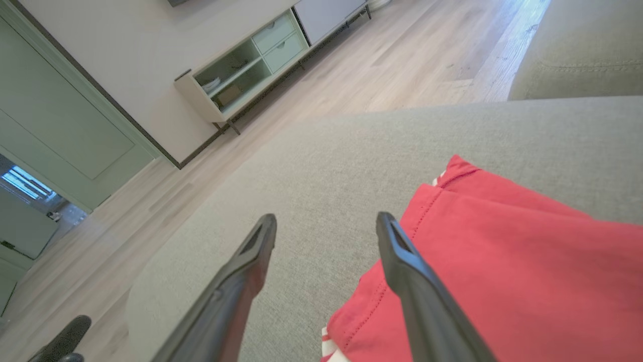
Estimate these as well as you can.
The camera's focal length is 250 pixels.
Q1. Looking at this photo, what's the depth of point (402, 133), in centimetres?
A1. ~30.5 cm.

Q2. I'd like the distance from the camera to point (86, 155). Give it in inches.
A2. ~85.6 in.

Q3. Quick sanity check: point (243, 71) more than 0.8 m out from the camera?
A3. Yes.

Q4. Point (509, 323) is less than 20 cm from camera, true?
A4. Yes.

